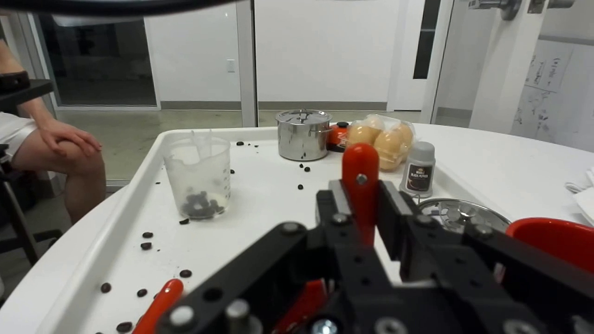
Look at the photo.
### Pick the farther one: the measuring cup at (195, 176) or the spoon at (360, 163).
The measuring cup.

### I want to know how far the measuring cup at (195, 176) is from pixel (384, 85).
Approx. 3.0 metres.

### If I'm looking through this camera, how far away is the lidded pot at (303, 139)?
Approx. 0.6 metres.

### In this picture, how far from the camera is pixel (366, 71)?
Approx. 3.1 metres.

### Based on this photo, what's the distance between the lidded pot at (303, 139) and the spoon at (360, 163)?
Approx. 0.4 metres.

